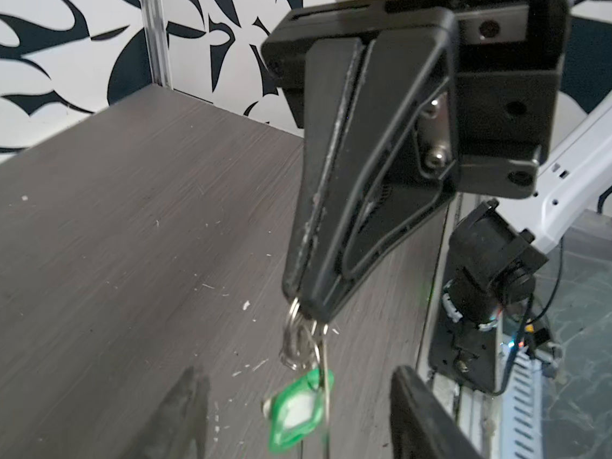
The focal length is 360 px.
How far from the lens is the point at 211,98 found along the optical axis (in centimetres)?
87.0

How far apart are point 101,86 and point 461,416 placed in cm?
84.1

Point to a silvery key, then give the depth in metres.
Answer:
(292,341), 0.101 metres

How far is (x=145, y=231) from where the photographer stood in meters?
0.530

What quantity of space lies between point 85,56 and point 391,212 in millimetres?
806

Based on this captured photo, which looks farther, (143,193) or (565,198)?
(143,193)

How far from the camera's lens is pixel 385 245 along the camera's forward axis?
123 millimetres

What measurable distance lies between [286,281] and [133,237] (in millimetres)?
487

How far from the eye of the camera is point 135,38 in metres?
0.777

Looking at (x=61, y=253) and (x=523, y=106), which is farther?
(x=61, y=253)

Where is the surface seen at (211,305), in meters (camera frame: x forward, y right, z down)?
(0.463, -0.118, 0.086)

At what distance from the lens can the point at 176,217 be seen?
55.3 cm

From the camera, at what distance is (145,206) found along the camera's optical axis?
1.847ft

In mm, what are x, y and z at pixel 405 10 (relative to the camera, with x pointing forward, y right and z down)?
(115, 33, -69)

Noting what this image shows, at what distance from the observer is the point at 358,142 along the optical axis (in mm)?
99

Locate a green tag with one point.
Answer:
(294, 412)

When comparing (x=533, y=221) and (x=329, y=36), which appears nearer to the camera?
(x=329, y=36)

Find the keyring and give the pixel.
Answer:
[323, 400]

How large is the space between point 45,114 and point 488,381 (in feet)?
2.699

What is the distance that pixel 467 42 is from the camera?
0.111 m
